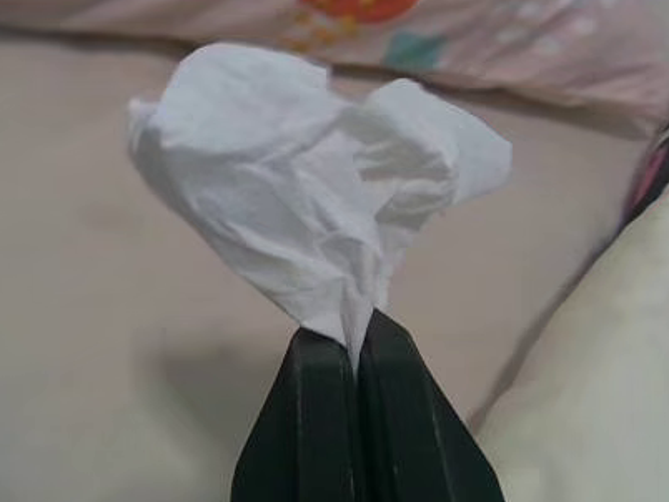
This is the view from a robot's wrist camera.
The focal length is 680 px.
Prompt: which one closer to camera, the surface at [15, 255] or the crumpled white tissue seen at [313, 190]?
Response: The crumpled white tissue seen at [313, 190].

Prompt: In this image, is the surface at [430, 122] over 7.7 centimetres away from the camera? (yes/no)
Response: Yes.

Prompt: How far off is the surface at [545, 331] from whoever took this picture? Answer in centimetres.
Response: 29.9 centimetres.

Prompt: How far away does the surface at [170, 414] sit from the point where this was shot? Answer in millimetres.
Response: 258 millimetres.

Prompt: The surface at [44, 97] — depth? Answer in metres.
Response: 0.348 metres.

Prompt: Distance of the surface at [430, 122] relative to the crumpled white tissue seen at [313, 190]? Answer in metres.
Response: 0.021 metres.

